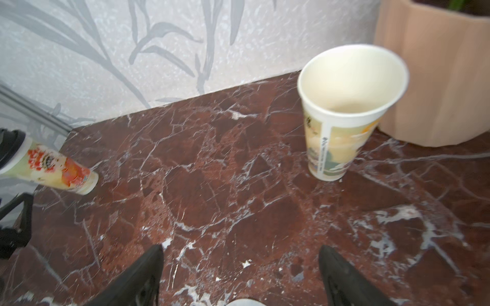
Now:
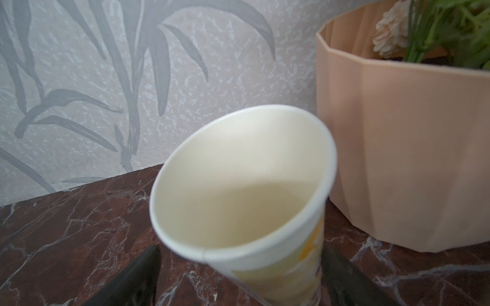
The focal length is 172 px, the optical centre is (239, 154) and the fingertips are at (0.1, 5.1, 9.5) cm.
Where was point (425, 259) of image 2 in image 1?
[427, 151]
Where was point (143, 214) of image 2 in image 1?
[222, 121]
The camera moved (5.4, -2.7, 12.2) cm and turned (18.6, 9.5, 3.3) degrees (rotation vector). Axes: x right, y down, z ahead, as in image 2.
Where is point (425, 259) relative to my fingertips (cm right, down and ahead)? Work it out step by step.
In image 1: (427, 151)
Lens distortion: small, but non-square pixels can throw off triangulation
Depth by eye ≈ 17.5 cm
Right of the camera ≈ 19.0 cm
Down from the camera ≈ 10.0 cm
From the fingertips = (right, down, depth) - fingertips = (19.0, 10.0, 17.5) - (0.1, 5.1, 9.5) = (18.9, 4.9, 8.0) cm
Is that point where the fingertips would close? no
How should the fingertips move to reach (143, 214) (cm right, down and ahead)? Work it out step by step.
In image 1: (222, 121)
Lens distortion: small
Corrected for the turn = (222, 121) rotated by (-18.6, -9.5, -3.3) degrees = (192, 179)
Disparity in x = 192 - 143 = 49 px
Pixels from centre = 192 - 239 = -47 px
Depth = (focal length × move right - pixels from centre × move ahead) / disparity = (172 × 5.4 - (-47) × 12.2) / 49 = (928.8 - (-573.4)) / 49 = 1502.2 / 49 = 30.7 cm
Right of the camera ≈ -17.2 cm
Down from the camera ≈ 9.9 cm
From the fingertips = (right, down, depth) - fingertips = (-17.2, 9.9, 30.7) - (0.1, 5.1, 9.5) = (-17.3, 4.8, 21.2) cm
Is that point where the fingertips would close? no
